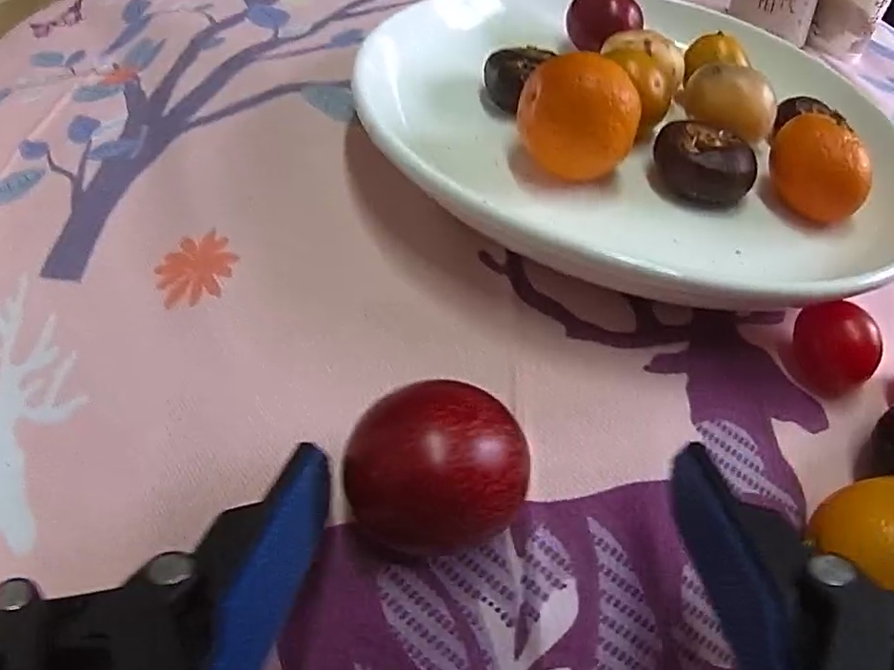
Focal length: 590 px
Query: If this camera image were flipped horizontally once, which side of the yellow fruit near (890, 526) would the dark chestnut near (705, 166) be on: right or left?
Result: Right
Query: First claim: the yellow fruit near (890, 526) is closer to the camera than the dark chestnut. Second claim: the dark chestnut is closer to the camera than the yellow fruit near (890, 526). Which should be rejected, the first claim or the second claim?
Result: The second claim
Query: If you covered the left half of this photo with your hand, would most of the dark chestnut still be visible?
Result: Yes
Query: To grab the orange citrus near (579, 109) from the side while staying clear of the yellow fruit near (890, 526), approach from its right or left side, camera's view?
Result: Left
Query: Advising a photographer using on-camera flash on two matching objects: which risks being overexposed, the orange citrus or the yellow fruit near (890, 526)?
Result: The yellow fruit
